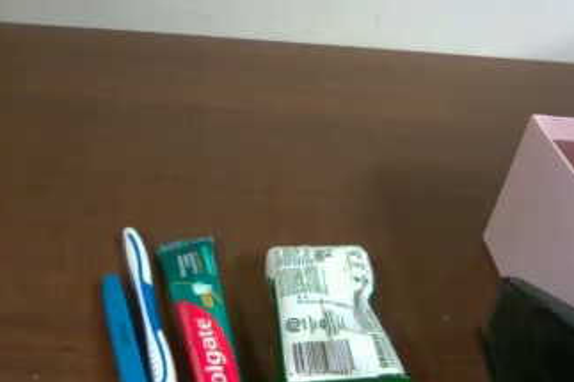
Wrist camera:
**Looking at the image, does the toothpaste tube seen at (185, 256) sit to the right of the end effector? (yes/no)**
no

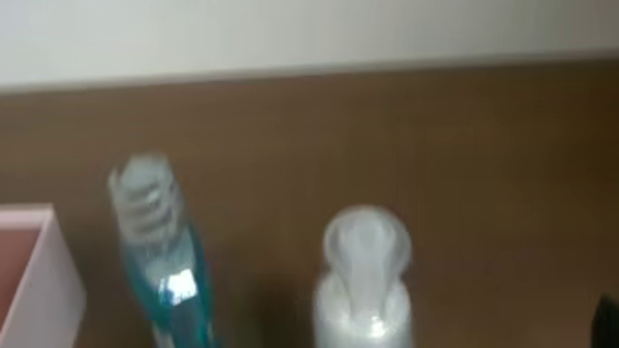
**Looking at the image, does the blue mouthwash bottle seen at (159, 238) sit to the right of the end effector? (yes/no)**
no

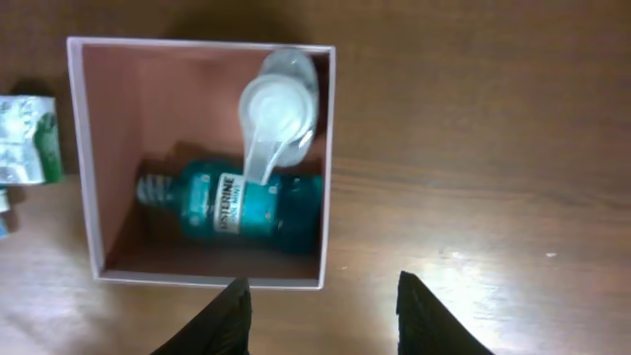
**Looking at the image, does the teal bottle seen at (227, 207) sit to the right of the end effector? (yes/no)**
no

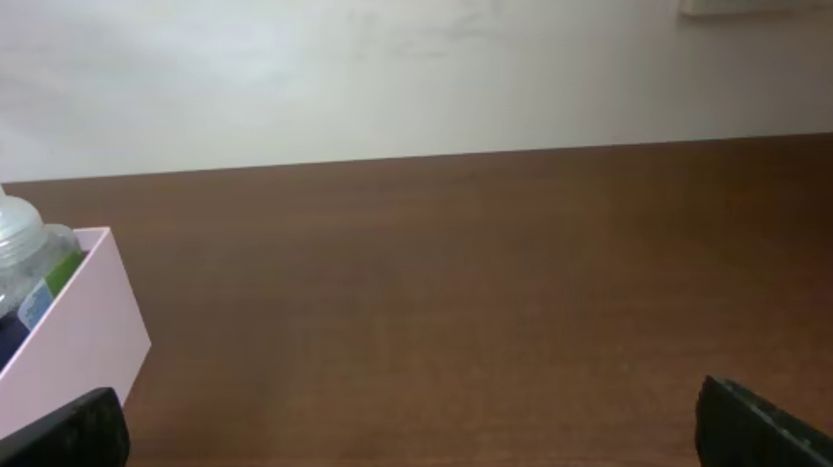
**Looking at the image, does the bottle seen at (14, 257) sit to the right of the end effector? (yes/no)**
no

